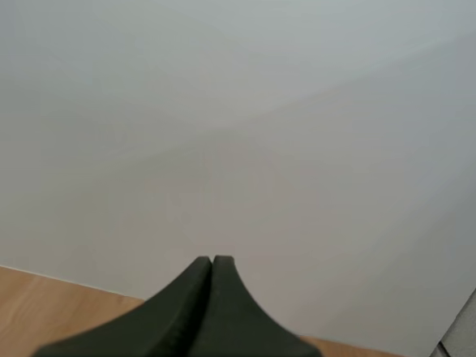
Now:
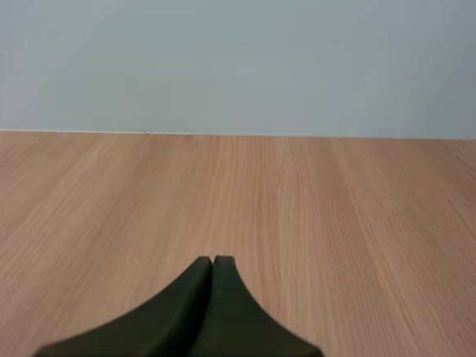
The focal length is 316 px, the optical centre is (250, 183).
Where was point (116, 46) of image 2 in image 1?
[73, 213]
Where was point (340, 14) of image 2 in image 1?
[278, 239]
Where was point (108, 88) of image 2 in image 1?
[53, 241]
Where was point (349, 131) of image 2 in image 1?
hidden
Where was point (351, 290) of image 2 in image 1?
out of view
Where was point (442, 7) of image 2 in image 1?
[357, 254]
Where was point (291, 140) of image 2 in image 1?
hidden
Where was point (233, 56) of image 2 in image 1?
[180, 247]
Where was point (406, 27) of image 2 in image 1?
[329, 260]
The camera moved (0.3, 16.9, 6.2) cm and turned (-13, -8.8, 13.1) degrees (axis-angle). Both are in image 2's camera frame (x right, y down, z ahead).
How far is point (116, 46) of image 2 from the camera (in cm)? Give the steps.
Match in image 1: (73, 213)
Lens distortion: small
Without the rotation = (73, 213) rotated by (13, 8.8, -13.1) degrees = (136, 173)
Parallax in y = 173 - 46 = 127 px
Pixels from centre = 173 - 183 = -10 px
Depth = (focal length * move down - pixels from centre * move ahead) / parallax = (316 * 16.9 - (-10) * 6.2) / 127 = (5340.4 - (-62)) / 127 = 5402.4 / 127 = 42.5 cm
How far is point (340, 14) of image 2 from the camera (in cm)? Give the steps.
Match in image 1: (278, 239)
Lens distortion: small
Without the rotation = (278, 239) rotated by (13, 8.8, -13.1) degrees = (331, 154)
Parallax in y = 154 - 14 = 140 px
Pixels from centre = 154 - 183 = -29 px
Depth = (focal length * move down - pixels from centre * move ahead) / parallax = (316 * 16.9 - (-29) * 6.2) / 140 = (5340.4 - (-179.8)) / 140 = 5520.2 / 140 = 39.4 cm
